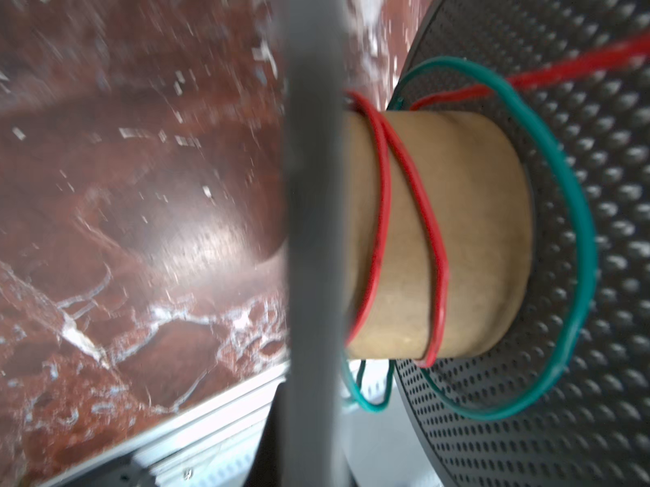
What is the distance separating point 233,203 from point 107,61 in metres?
0.099

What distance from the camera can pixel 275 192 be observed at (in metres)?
0.202

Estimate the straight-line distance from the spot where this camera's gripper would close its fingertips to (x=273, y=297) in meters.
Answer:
0.151

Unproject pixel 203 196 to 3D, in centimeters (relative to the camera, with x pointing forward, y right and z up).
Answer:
(18.2, -8.4, 3.1)

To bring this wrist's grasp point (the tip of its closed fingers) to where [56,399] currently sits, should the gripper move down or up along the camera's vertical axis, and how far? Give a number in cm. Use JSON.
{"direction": "down", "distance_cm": 6.4}

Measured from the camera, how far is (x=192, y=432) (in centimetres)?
27.0

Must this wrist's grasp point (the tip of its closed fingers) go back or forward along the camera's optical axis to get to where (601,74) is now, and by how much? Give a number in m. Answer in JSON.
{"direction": "back", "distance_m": 0.031}

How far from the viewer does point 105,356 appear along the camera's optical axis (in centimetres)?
19.9

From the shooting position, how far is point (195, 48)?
0.149 m

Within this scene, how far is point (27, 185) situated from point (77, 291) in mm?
69

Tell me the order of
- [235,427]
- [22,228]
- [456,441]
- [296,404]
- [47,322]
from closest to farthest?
[296,404] → [456,441] → [22,228] → [47,322] → [235,427]

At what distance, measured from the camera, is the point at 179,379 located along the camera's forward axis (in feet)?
0.776

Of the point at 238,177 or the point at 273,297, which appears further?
the point at 273,297

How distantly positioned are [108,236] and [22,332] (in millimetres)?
89

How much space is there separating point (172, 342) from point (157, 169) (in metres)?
0.135

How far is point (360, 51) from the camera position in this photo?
18.8 cm

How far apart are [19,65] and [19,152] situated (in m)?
0.041

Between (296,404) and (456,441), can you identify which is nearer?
(296,404)

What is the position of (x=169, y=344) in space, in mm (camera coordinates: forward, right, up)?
(218, -130, -79)

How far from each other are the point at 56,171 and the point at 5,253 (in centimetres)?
5.8

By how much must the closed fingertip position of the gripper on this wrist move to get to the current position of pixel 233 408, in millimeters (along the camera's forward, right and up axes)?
(185, -87, -111)

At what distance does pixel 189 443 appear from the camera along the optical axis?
274 mm

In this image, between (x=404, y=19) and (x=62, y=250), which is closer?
(x=62, y=250)

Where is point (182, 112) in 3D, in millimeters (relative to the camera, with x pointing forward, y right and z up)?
(158, -87, 74)

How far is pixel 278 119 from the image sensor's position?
0.182 metres

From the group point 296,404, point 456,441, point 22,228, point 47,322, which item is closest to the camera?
point 296,404

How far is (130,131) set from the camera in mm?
151
